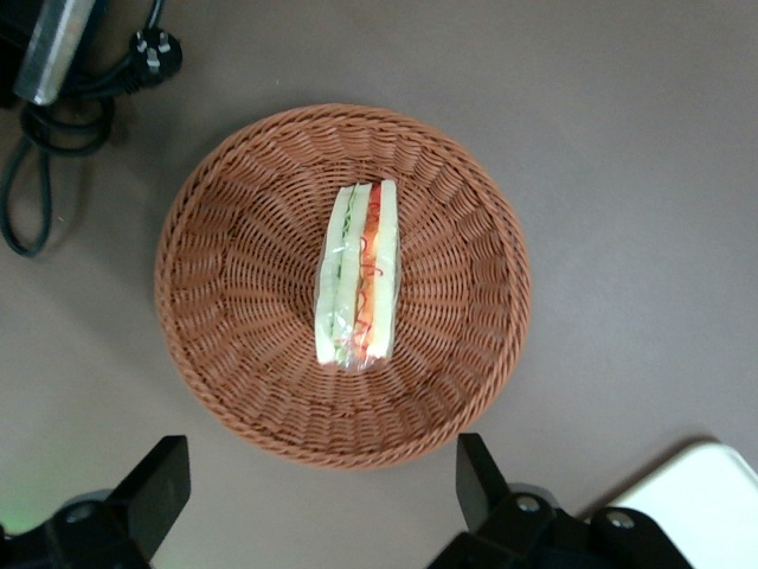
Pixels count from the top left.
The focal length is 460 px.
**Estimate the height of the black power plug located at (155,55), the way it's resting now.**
3.2 centimetres

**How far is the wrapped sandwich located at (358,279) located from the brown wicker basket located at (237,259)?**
13.8 centimetres

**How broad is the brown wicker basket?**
28.9 centimetres

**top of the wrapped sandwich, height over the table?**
13.3 centimetres

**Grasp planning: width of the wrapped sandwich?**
5.5 centimetres

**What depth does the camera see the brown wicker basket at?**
39.4 centimetres

